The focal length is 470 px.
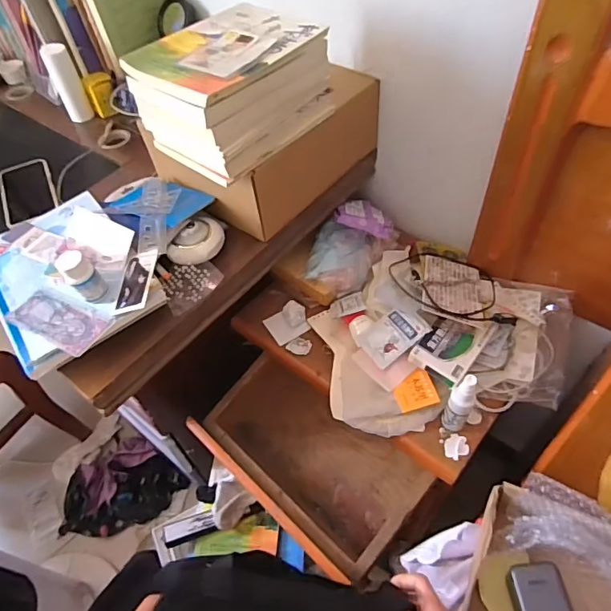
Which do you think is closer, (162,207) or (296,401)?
(162,207)

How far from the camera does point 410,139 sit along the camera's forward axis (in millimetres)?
786

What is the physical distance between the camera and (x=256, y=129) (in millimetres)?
554

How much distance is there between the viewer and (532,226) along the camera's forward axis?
27.16 inches

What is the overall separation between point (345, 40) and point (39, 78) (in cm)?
74.1

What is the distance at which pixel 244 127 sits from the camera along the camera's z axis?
53.8 centimetres

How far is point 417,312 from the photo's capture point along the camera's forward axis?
697mm

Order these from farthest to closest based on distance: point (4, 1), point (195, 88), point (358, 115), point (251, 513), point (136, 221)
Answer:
1. point (4, 1)
2. point (251, 513)
3. point (358, 115)
4. point (136, 221)
5. point (195, 88)

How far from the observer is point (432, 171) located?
2.651 feet

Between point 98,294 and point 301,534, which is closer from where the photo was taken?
point 98,294

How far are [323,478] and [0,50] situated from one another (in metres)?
1.220

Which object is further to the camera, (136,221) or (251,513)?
(251,513)

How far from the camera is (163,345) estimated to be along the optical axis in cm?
60.9

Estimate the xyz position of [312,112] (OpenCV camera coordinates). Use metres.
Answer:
(0.009, -0.259, 0.627)

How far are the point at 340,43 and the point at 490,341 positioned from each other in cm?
50.7

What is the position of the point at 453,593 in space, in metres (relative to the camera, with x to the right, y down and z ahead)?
(0.188, 0.366, 0.593)

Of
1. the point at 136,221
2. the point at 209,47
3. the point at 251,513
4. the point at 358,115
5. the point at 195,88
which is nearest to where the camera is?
the point at 195,88

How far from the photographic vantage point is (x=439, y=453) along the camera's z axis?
62.6 cm

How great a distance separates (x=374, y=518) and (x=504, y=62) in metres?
0.702

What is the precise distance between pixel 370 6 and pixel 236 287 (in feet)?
1.471

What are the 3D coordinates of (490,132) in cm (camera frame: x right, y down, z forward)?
(27.6, -25.8, 69.8)

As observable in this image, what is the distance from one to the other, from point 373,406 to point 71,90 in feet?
2.752

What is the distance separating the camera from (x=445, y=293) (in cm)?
71.6
